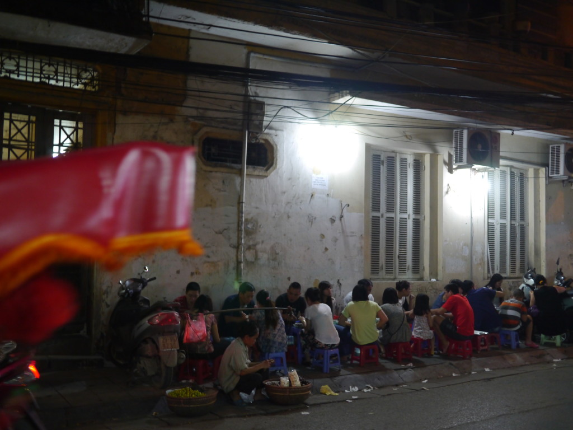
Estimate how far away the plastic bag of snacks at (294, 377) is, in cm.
712.1
